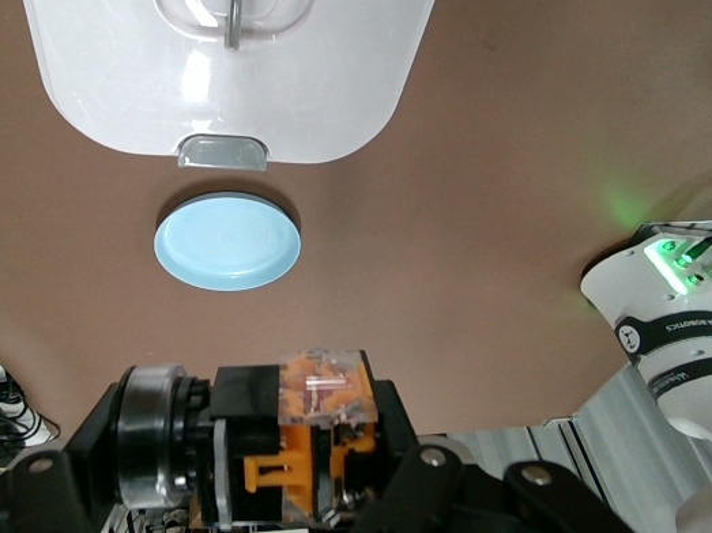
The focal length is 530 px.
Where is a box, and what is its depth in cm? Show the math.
Location: (93, 45)
Endpoints: (29, 25), (426, 25)
Apparent size = 426 - 29 = 397 px
Physical size ≈ 24.0 cm
Depth = focal length · physical size / apparent size = 530 · 24.0 / 397 = 32.0 cm
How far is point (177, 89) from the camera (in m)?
0.344
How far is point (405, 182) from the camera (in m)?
0.639
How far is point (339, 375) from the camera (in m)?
0.138
